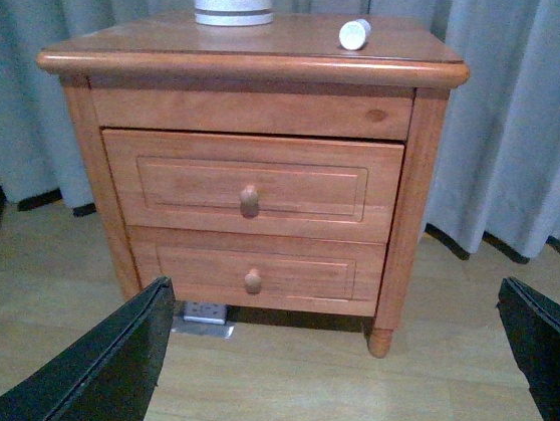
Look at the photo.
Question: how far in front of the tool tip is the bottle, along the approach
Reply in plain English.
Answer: Close to 397 mm.

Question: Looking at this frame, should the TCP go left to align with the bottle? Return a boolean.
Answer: False

